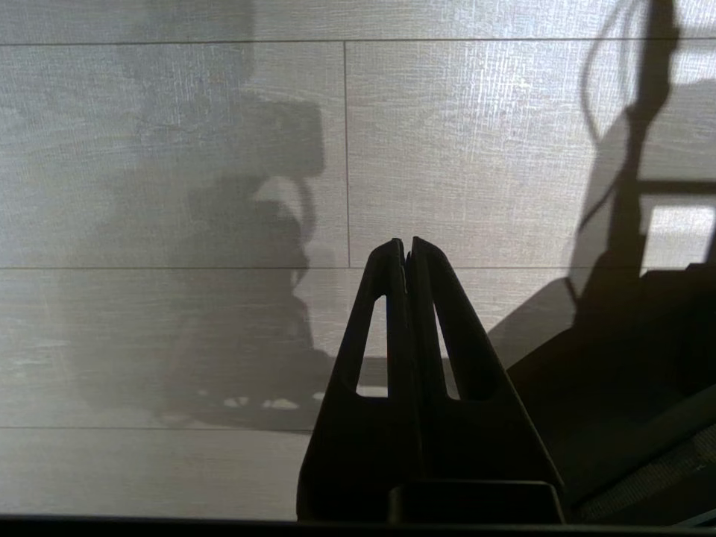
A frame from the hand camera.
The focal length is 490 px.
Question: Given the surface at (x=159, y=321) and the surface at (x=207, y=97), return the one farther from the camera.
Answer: the surface at (x=159, y=321)

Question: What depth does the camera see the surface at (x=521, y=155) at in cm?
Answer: About 41.2 cm.

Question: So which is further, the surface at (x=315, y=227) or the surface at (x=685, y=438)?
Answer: The surface at (x=315, y=227) lies farther out.

